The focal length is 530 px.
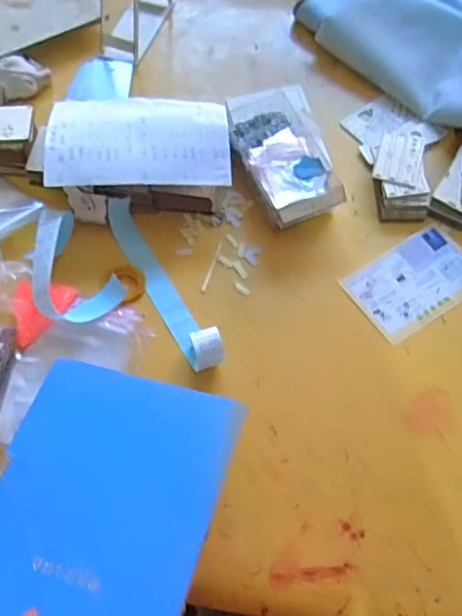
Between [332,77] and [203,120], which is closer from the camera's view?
[203,120]

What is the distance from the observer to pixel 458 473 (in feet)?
2.38

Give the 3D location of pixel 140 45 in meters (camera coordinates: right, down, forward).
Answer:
(-0.184, -0.521, 1.136)

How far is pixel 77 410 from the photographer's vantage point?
0.61 m

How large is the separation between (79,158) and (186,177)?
172 mm

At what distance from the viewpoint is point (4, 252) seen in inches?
36.20

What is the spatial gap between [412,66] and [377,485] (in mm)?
837

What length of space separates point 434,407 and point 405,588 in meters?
0.25

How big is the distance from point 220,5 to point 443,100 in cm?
51.3

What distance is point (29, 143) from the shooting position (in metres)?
0.94

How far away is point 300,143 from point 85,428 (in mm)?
617

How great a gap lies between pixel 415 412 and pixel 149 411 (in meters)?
0.40

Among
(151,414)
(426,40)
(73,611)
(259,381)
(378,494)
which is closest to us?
(73,611)

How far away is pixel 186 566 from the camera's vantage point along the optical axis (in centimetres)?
52.5

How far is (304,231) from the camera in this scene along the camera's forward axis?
93.9 cm

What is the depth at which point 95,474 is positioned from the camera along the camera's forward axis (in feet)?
1.90

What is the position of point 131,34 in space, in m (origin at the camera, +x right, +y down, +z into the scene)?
(-0.200, -0.534, 1.120)

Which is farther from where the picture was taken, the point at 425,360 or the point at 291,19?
the point at 291,19

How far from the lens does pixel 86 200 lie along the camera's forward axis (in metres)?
0.91

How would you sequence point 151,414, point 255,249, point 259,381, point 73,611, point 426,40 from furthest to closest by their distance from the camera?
point 426,40 → point 255,249 → point 259,381 → point 151,414 → point 73,611

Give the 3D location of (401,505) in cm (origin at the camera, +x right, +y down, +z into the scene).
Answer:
(23.0, 26.9, 70.6)

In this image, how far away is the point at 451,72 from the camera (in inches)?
42.05

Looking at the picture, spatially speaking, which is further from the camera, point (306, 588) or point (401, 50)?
point (401, 50)
